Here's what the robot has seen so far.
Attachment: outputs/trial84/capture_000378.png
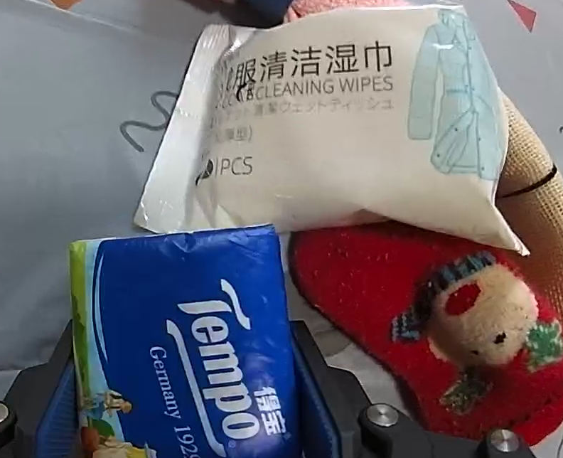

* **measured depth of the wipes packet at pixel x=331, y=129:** 11.0 cm
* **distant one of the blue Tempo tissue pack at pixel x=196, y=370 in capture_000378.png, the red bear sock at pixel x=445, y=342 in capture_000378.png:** The red bear sock
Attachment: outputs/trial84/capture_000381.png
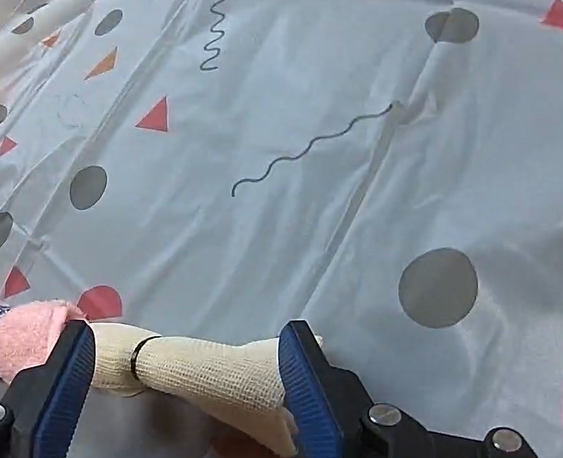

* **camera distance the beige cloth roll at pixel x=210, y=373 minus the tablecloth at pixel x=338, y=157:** -6.0 cm
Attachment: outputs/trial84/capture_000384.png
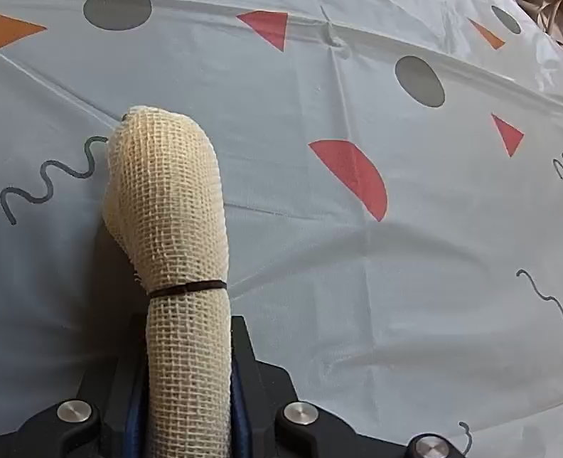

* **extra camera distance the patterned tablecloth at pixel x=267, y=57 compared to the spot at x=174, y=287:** 9.1 cm
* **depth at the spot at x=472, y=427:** 14.3 cm
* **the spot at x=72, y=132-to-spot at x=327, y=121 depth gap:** 3.9 cm
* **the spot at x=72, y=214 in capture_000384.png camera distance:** 12.6 cm
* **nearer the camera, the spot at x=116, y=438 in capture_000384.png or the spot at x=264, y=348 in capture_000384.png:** The spot at x=116, y=438 in capture_000384.png
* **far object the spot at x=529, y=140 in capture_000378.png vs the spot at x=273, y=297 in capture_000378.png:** The spot at x=529, y=140 in capture_000378.png
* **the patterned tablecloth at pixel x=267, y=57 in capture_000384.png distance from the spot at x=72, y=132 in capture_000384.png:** 9.0 cm
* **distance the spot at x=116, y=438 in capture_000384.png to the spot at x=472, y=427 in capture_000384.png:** 13.2 cm
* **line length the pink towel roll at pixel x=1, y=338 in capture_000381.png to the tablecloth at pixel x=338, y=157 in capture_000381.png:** 19.4 cm
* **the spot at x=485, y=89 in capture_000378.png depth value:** 10.2 cm
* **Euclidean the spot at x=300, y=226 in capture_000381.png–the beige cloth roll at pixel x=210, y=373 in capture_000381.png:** 8.0 cm
